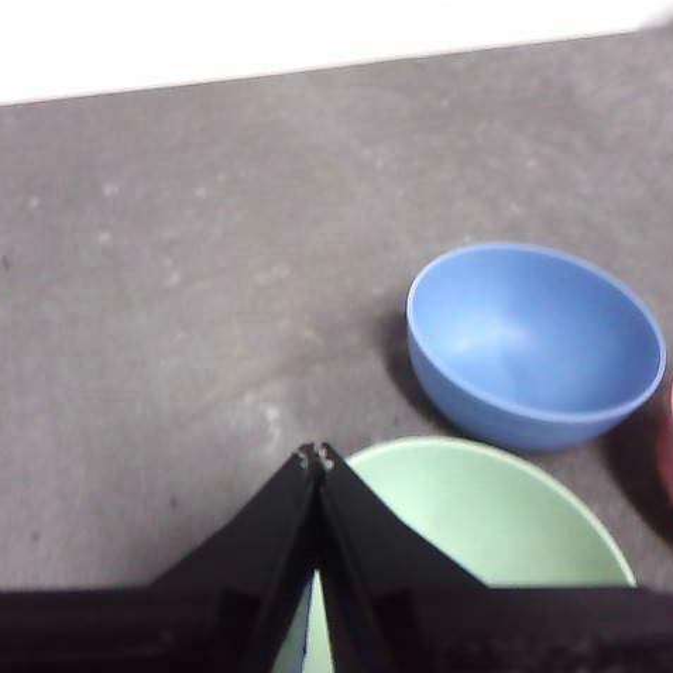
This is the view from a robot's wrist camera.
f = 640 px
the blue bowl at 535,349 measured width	147 mm
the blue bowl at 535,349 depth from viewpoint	452 mm
